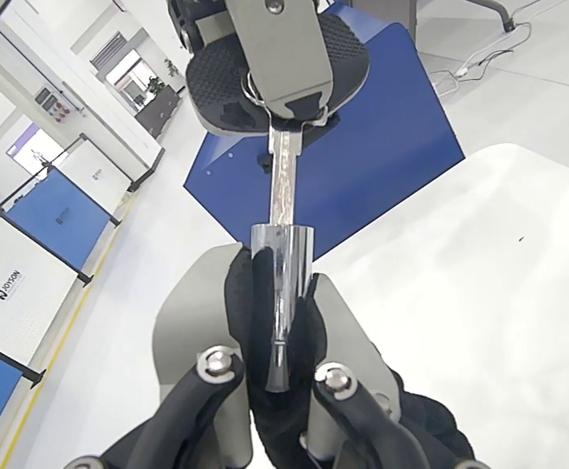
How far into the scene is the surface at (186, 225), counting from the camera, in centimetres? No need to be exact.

344 centimetres

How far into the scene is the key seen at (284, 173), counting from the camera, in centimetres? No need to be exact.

13 centimetres

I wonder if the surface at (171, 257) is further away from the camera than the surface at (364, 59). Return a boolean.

true

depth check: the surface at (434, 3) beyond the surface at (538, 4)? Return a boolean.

true

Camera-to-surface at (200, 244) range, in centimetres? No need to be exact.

290 centimetres

